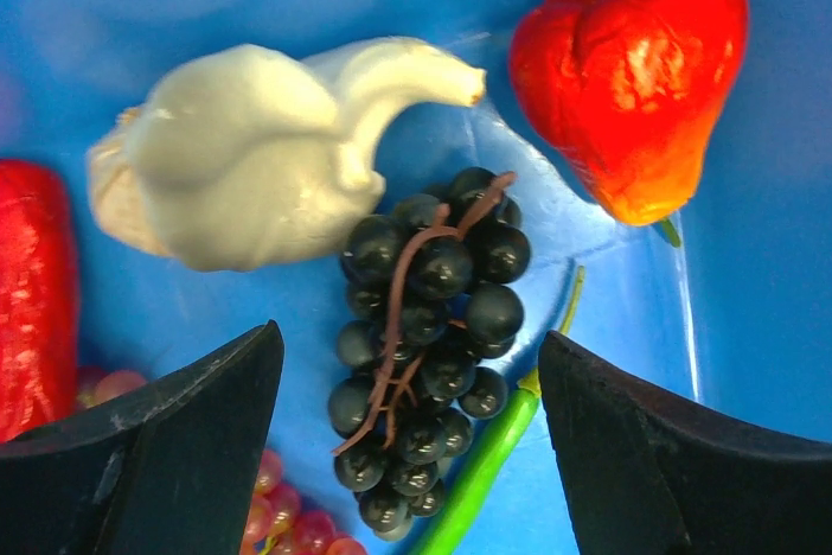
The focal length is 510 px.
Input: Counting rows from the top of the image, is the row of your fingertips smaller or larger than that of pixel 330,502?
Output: smaller
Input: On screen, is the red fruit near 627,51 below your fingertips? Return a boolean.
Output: false
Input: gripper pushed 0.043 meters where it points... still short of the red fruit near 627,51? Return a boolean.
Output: false
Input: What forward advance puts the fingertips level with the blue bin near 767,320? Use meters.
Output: roughly 0.010 meters
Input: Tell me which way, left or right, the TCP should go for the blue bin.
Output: right
